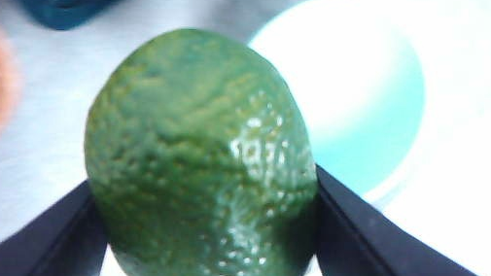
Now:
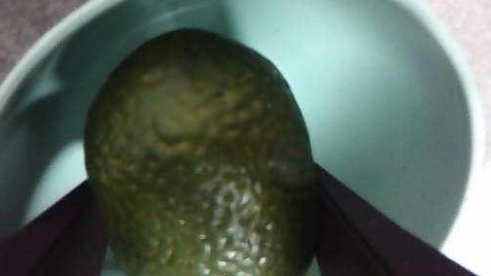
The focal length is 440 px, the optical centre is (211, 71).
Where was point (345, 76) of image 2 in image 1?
[367, 89]
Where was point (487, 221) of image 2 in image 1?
[432, 206]
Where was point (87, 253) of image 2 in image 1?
on the gripper
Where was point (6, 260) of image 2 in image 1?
on the gripper
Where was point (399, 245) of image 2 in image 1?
on the gripper
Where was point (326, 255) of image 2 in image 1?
on the gripper
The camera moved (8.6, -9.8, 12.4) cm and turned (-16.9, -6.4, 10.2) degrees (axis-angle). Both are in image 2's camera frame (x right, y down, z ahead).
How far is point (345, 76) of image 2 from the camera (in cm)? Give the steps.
Match in image 1: (367, 89)
Lens distortion: small
With the camera's turn undone = (367, 89) rotated by (16.9, 6.4, -10.2) degrees = (422, -81)
Parallax in y = -81 - 76 = -157 px
Pixels from centre = -81 - 71 = -152 px
Depth = (focal length * move down - pixels from centre * move ahead) / parallax = (440 * (-9.8) - (-152) * 12.4) / (-157) = (-4312 - (-1884.8)) / (-157) = -2427.2 / (-157) = 15.5 cm
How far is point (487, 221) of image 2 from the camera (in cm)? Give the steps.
Match in image 1: (432, 206)
Lens distortion: small
With the camera's turn undone = (432, 206) rotated by (16.9, 6.4, -10.2) degrees = (499, 31)
Parallax in y = 31 - 221 = -190 px
Pixels from centre = 31 - 71 = -40 px
Depth = (focal length * move down - pixels from centre * move ahead) / parallax = (440 * (-9.8) - (-40) * 12.4) / (-190) = (-4312 - (-496)) / (-190) = -3816 / (-190) = 20.1 cm
